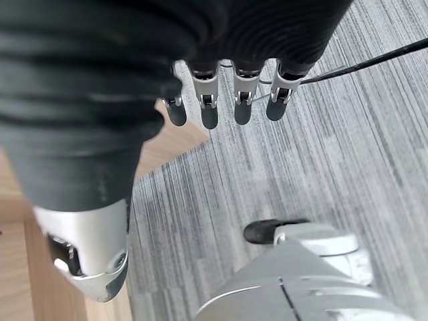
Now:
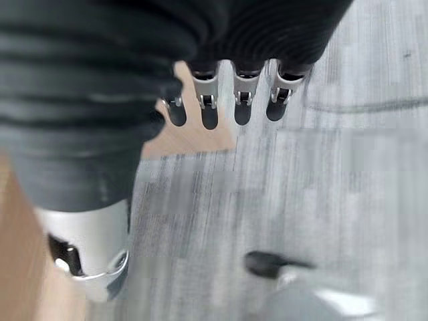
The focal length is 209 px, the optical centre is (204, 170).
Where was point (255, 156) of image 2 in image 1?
[230, 141]
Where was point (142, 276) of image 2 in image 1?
[173, 286]
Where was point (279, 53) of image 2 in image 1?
on the gripper
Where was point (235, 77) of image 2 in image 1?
on the gripper
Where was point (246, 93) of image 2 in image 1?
on the gripper
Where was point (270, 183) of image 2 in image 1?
[253, 159]
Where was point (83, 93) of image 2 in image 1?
on the gripper
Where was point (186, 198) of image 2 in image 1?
[185, 203]
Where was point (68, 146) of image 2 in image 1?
on the gripper
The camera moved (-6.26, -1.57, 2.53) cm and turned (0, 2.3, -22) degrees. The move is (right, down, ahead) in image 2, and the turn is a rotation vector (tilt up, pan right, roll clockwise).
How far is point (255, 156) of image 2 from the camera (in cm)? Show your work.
Same point in image 1: (230, 141)
Lens distortion: small
Corrected for the turn = (230, 141) rotated by (0, -2.3, 22) degrees = (231, 151)
Parallax in x = 231 - 255 = -24 px
Pixels from centre = 231 - 204 = 27 px
Depth = (focal length * move right - pixels from centre * move ahead) / parallax = (209 * (-6.26) - 27 * 2.53) / (-24) = (-1308.34 - 68.31) / (-24) = -1376.65 / (-24) = 57.4 cm
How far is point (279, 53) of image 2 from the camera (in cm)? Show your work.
Same point in image 1: it moves with the camera, so can't triangulate
Estimated depth ≈ 6.8 cm
